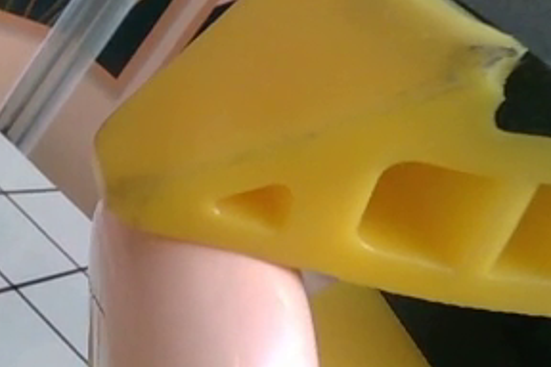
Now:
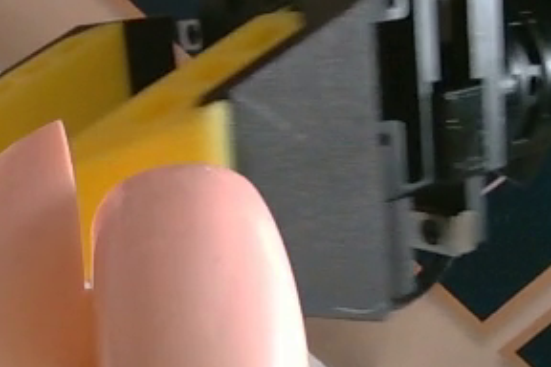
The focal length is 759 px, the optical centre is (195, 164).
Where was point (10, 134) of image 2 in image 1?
hidden
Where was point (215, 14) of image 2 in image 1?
moved
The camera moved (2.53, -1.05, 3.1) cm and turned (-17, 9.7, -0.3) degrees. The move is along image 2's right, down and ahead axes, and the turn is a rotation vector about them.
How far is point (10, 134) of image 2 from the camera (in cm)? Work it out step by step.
Match in image 1: hidden, so can't triangulate
Estimated depth ~ 17.6 cm
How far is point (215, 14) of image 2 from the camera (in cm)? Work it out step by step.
Match in image 1: it moved, so can't triangulate
Estimated depth ~ 19.3 cm
